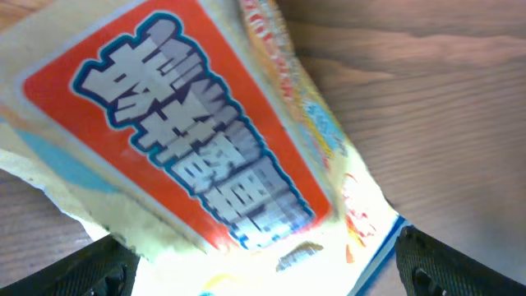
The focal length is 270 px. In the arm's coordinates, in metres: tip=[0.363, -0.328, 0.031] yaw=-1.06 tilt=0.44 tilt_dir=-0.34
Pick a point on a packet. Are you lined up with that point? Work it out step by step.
Packet: at (177, 169)
Where the gripper would land: (239, 208)
Gap right in the image ≈ -0.028 m
Gap up in the image ≈ 0.030 m
Image right, in the arm's axes = (cos(yaw), sin(yaw)) = (cos(-1.06), sin(-1.06)) = (0.489, -0.872)
Image up, in the arm's axes = (-sin(yaw), cos(yaw)) = (0.872, 0.489)
Move = gap right × image right + gap up × image up = -0.028 × (0.489, -0.872) + 0.030 × (0.872, 0.489) = (0.012, 0.039) m
Goal = tip + move = (0.363, -0.328) + (0.012, 0.039) = (0.375, -0.289) m
Length of the move = √(0.012² + 0.039²) = 0.041 m
Lined up (within 0.02 m)? 0.041 ≥ 0.02, so no
